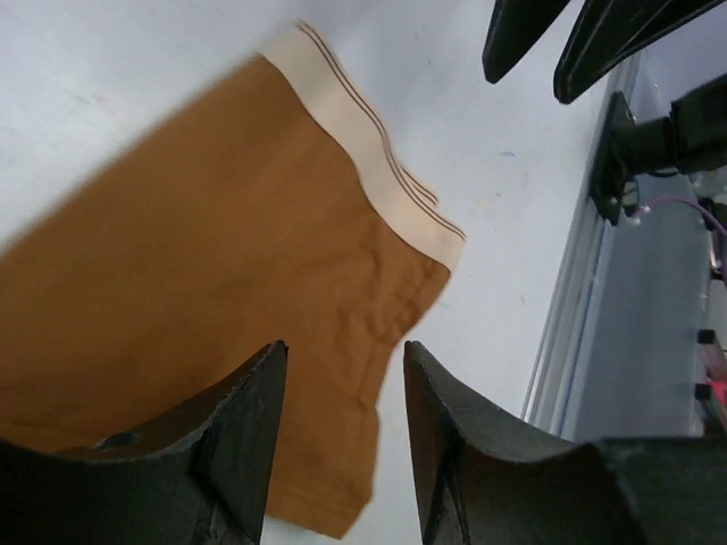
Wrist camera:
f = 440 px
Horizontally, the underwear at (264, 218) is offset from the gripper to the left.
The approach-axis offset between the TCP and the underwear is 0.080 m.
